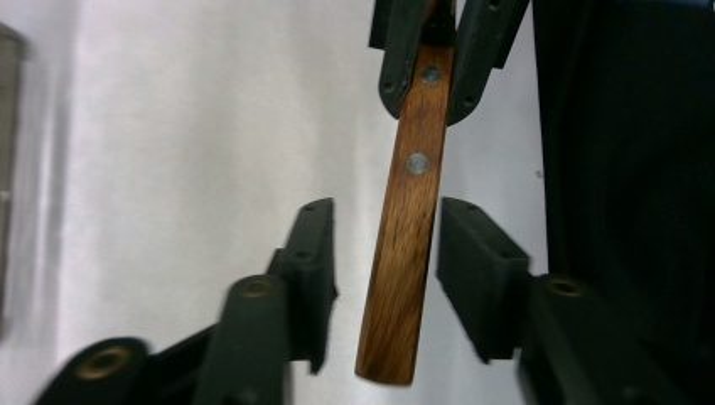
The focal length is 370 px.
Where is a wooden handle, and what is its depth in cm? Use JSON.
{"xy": [395, 292], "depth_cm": 9.8}
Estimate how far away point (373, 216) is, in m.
0.162
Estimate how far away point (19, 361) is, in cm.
16.3
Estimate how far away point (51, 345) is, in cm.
16.3
